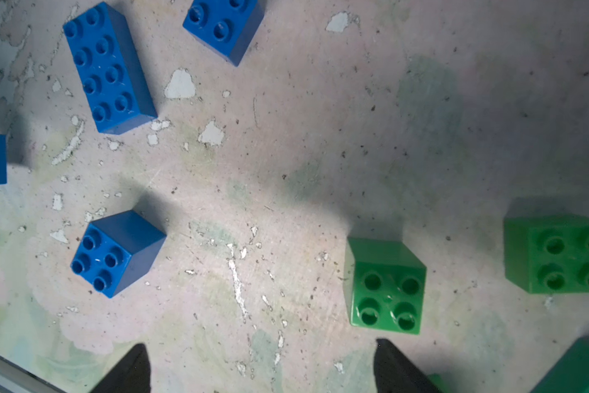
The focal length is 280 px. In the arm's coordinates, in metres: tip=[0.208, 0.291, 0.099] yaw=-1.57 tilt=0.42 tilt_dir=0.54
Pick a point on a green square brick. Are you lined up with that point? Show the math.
Green square brick: pixel (559, 247)
Going straight down, the gripper lands at: (286, 262)
Offset right in the image ≈ 0.129 m
Offset up in the image ≈ 0.023 m
Image right, in the arm's axes = (cos(yaw), sin(yaw)) = (cos(-1.57), sin(-1.57)) = (0.001, -1.000)
Image up, in the arm's axes = (-sin(yaw), cos(yaw)) = (1.000, 0.001)
Move = offset right * image right + offset up * image up = 0.129 * (0.001, -1.000) + 0.023 * (1.000, 0.001) = (0.023, -0.129) m
New position = tip + move = (0.208, 0.291) + (0.023, -0.129) = (0.231, 0.162) m
Distance to move = sqrt(0.023^2 + (-0.129)^2) = 0.131 m
Lined up (within 0.02 m)? 0.131 >= 0.02, so no
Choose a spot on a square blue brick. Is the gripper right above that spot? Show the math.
Square blue brick: pixel (119, 247)
Going straight down, the gripper lands at: (286, 262)
Offset right in the image ≈ -0.091 m
Offset up in the image ≈ 0.014 m
Image right, in the arm's axes = (cos(yaw), sin(yaw)) = (cos(-1.57), sin(-1.57)) = (0.001, -1.000)
Image up, in the arm's axes = (-sin(yaw), cos(yaw)) = (1.000, 0.001)
Move = offset right * image right + offset up * image up = -0.091 * (0.001, -1.000) + 0.014 * (1.000, 0.001) = (0.014, 0.091) m
New position = tip + move = (0.208, 0.291) + (0.014, 0.091) = (0.222, 0.382) m
Distance to move = sqrt(0.014^2 + 0.091^2) = 0.092 m
Lined up (within 0.02 m)? 0.092 >= 0.02, so no
